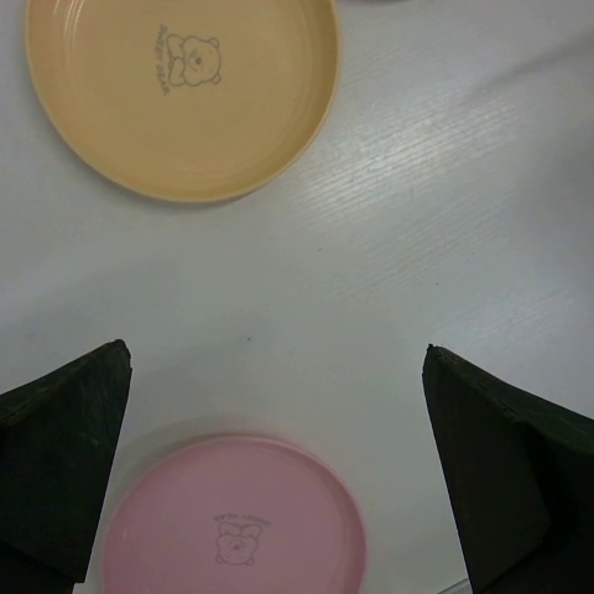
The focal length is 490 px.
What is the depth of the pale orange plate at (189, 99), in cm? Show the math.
Physical size ≈ 18.9 cm
Edge pixels: (41, 100), (331, 100)
Apparent size = 331 − 41 = 290 px
Distance = focal length × physical size ÷ apparent size = 490 × 18.9 ÷ 290 = 31.9 cm
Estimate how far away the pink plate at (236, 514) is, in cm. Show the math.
Physical size ≈ 18.3 cm
Edge pixels: (116, 515), (360, 515)
Apparent size = 360 − 116 = 244 px
Distance = focal length × physical size ÷ apparent size = 490 × 18.3 ÷ 244 = 36.8 cm
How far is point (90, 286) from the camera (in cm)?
34.2
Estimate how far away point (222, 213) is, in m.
0.347
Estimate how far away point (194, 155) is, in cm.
34.0
